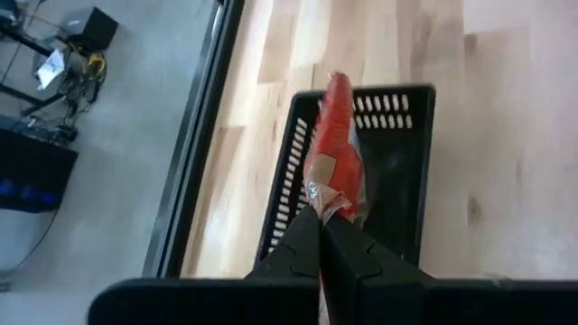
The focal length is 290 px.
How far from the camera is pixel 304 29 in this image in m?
0.345

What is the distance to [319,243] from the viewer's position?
0.076 meters

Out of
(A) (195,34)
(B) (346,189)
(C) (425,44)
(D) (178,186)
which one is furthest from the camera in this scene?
(A) (195,34)

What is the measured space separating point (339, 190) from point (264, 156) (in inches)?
8.54

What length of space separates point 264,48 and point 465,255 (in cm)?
30.9

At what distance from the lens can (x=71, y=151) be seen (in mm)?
2181

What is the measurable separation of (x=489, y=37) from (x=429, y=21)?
0.182ft

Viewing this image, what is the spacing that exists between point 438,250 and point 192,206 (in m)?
0.254

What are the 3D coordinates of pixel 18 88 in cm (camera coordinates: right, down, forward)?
(-273.1, -77.1, 289.8)

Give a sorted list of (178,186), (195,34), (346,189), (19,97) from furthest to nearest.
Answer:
(19,97) > (195,34) > (178,186) > (346,189)

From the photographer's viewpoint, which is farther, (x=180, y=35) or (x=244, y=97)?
(x=180, y=35)

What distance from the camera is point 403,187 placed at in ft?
0.781

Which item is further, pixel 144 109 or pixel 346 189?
pixel 144 109

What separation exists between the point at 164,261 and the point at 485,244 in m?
0.298

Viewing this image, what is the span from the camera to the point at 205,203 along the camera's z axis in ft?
1.100

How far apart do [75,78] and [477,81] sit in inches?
127.63

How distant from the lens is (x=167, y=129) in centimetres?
185.7

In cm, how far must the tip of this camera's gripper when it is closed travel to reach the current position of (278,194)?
12.9

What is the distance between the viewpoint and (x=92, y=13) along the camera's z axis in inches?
97.03

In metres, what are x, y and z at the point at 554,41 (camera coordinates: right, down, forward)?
(0.199, -0.094, 0.219)

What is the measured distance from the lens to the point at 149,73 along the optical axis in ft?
7.097

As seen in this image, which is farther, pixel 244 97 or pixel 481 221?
pixel 244 97

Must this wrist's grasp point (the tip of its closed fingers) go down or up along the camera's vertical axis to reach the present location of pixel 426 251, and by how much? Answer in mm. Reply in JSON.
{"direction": "down", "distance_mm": 45}

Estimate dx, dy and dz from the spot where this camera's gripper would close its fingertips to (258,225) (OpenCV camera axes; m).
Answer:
(-0.043, 0.041, 0.183)

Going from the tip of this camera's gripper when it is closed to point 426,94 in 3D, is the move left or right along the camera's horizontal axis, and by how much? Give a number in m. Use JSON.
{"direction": "right", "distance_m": 0.088}

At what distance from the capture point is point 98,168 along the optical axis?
2.080 metres

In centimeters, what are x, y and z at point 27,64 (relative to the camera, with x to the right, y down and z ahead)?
(-270.3, -102.9, 296.6)
